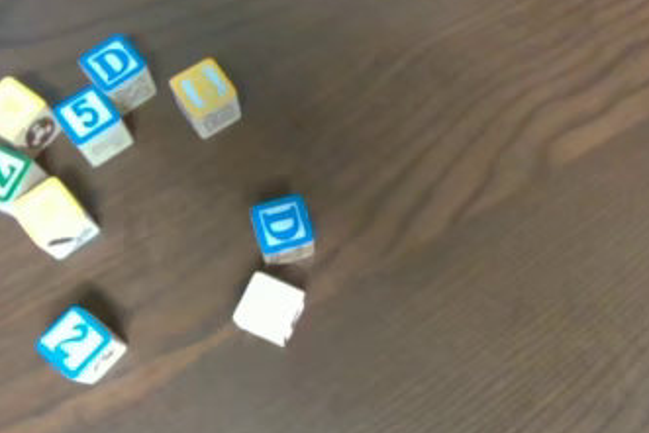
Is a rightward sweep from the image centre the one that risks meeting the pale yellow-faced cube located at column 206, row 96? No.
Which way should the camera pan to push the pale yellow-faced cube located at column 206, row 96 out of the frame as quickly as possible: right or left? Right.
